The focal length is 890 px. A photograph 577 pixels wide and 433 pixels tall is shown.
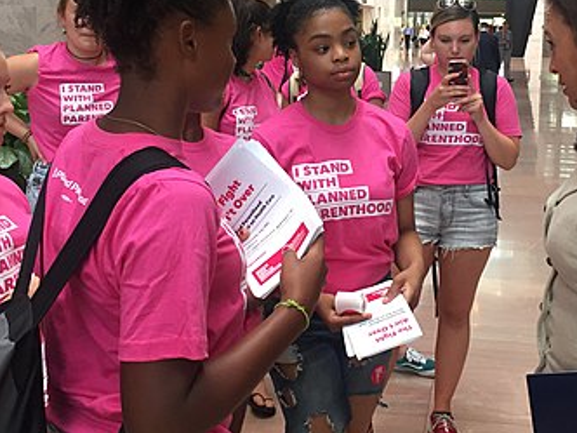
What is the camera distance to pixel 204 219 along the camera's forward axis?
1309mm

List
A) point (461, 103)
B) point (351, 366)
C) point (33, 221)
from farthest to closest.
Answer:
point (461, 103), point (351, 366), point (33, 221)

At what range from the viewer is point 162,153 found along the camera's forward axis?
1.35 metres

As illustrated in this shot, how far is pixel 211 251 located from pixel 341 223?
1347mm

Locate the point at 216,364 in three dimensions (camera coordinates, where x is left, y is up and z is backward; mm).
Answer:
(108, -222, -1367)

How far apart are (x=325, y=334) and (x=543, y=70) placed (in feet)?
101

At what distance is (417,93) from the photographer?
4170 millimetres

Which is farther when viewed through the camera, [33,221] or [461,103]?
[461,103]

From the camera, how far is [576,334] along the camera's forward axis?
1711 mm

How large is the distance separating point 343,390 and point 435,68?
6.83ft

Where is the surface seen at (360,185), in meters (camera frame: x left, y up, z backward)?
(-0.22, 0.09, -2.66)

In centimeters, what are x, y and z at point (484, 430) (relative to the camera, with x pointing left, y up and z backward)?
(-89, -97, -407)

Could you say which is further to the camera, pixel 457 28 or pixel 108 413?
pixel 457 28

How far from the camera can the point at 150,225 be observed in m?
1.29

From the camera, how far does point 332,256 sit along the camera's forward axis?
2671 millimetres

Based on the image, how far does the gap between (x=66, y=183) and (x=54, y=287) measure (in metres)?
0.20

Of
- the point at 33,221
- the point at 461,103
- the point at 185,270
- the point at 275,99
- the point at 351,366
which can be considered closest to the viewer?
the point at 185,270

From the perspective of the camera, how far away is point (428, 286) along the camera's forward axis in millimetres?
6404

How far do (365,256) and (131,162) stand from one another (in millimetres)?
1461

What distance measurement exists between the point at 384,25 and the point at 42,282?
54.4 meters

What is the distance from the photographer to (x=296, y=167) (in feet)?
8.73

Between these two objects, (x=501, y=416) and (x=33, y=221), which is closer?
(x=33, y=221)

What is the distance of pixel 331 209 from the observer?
2641 millimetres
